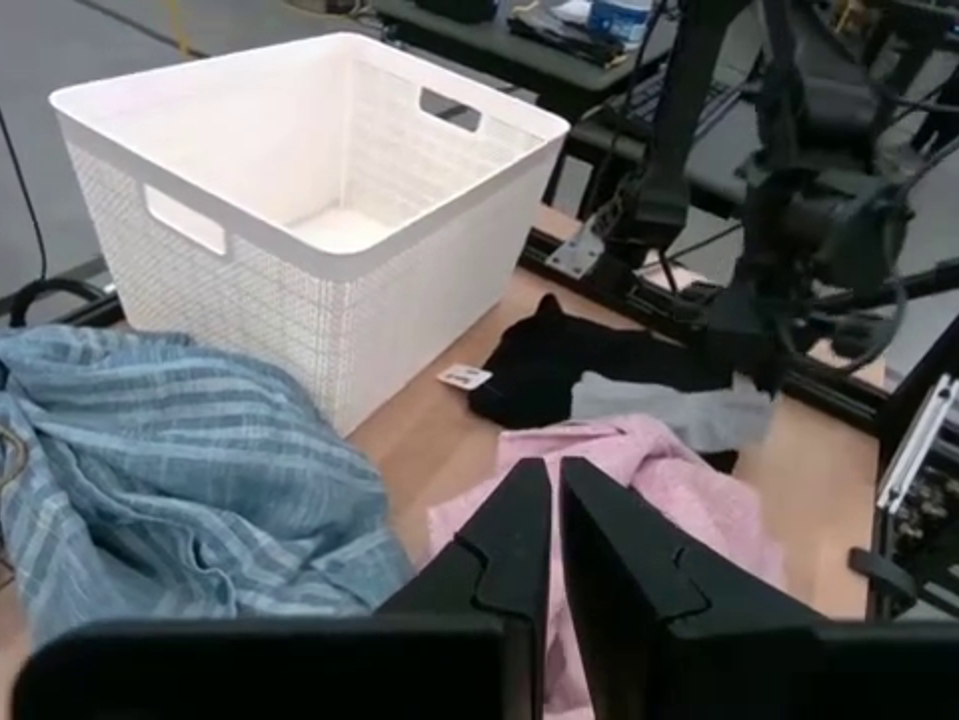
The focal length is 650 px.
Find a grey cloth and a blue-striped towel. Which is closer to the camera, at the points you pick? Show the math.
Grey cloth: at (716, 421), depth ≈ 65.0 cm
Blue-striped towel: at (192, 507), depth ≈ 38.2 cm
Compare the depths: 38.2 < 65.0
Answer: blue-striped towel
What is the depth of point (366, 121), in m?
0.771
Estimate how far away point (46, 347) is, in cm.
41.9
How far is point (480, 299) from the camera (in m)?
0.695
